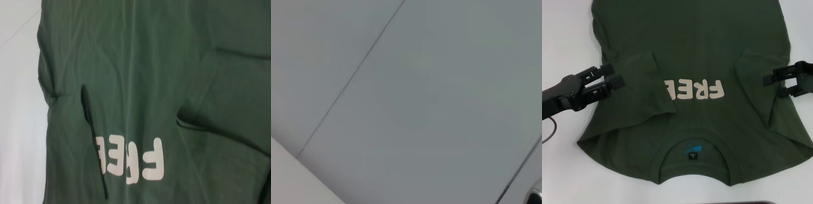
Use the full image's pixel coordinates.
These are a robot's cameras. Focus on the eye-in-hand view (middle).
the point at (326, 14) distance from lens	1.112 meters
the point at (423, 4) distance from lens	1.040 meters
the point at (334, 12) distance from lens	1.107 meters
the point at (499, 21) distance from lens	0.977 meters
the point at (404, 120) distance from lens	1.002 meters
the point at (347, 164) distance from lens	1.022 meters
